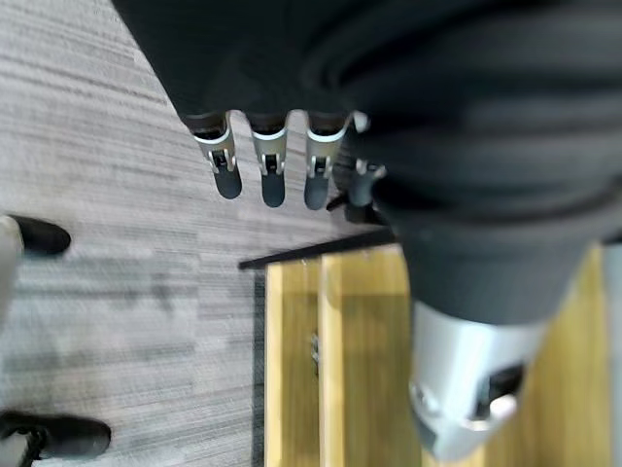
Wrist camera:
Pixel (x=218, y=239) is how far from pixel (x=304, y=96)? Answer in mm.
approximately 596mm
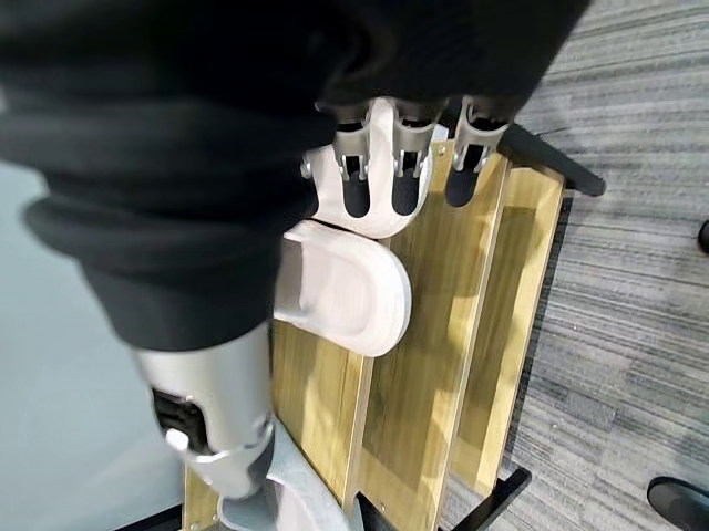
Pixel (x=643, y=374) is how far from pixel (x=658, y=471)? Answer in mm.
approximately 137mm
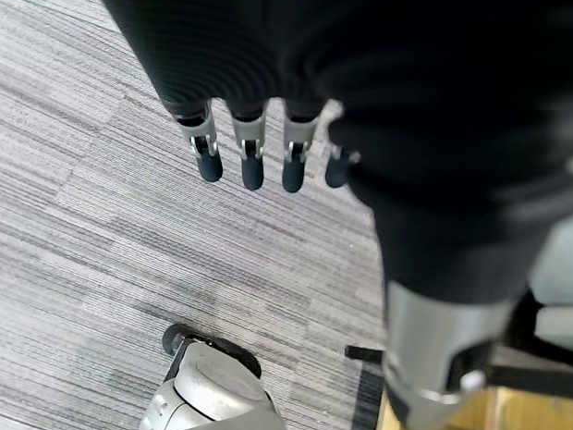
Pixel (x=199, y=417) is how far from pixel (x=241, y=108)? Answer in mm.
approximately 202mm
